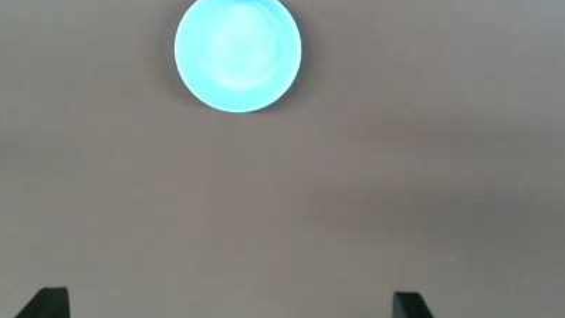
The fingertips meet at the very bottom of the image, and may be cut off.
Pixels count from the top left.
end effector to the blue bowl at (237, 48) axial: 40.7 centimetres
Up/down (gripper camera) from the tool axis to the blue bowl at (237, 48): up
